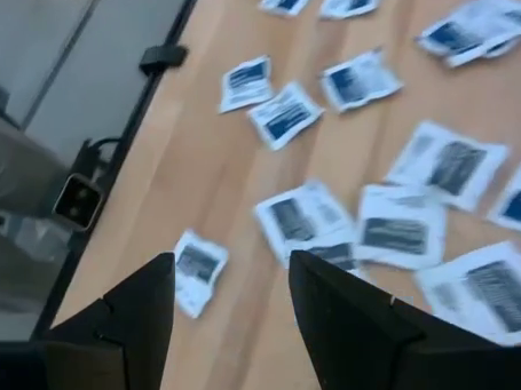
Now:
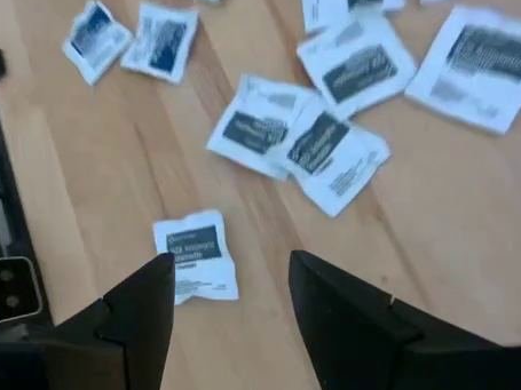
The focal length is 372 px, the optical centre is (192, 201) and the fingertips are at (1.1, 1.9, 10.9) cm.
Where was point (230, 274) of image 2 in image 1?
[204, 300]
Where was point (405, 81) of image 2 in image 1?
[424, 265]
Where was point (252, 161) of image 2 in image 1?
[275, 239]
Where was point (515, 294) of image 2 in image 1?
out of view
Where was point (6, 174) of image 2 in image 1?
[132, 131]
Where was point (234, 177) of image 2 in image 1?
[257, 240]
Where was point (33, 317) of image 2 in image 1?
[79, 229]
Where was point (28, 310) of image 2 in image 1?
[80, 221]
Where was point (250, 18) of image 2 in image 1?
[354, 141]
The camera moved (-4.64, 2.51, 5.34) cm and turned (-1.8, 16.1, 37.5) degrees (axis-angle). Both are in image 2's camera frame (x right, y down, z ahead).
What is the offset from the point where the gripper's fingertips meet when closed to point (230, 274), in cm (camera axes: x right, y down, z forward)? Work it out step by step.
Same point in image 1: (204, 300)
Lens distortion: small
Without the rotation = (204, 300) rotated by (1.8, -16.1, -37.5) degrees = (161, 294)
Shift in x = 161 - 230 = -69 px
Pixels from centre = 161 - 192 = -31 px
Depth = (focal length × move right - pixels from centre × move ahead) / shift = (372 × (-4.64) - (-31) × 5.34) / (-69) = (-1726.08 - (-165.54)) / (-69) = -1560.54 / (-69) = 22.6 cm
Right of the camera = (x - centre x) × depth / focal length = (230 - 192) × 22.6 / 372 = 2.3 cm
Down from the camera = (y - centre y) × depth / focal length = (274 - 201) × 22.6 / 372 = 4.4 cm
Offset = (right, down, depth) - fingertips = (2.3, 4.4, 22.6) - (1.1, 1.9, 10.9) = (1.2, 2.5, 11.7) cm
Between the fingers? no
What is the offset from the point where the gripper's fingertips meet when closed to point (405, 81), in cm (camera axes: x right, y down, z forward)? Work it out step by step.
Same point in image 1: (424, 265)
Lens distortion: small
Without the rotation = (424, 265) rotated by (1.8, -16.1, -37.5) degrees = (292, 142)
Shift in x = 292 - 405 = -113 px
Pixels from centre = 292 - 192 = 100 px
Depth = (focal length × move right - pixels from centre × move ahead) / shift = (372 × (-4.64) - 100 × 5.34) / (-113) = (-1726.08 - 534) / (-113) = -2260.08 / (-113) = 20.0 cm
Right of the camera ≈ 11.6 cm
Down from the camera ≈ -6.5 cm
Offset = (right, down, depth) - fingertips = (11.6, -6.5, 20.0) - (1.1, 1.9, 10.9) = (10.5, -8.4, 9.1) cm
Between the fingers? no
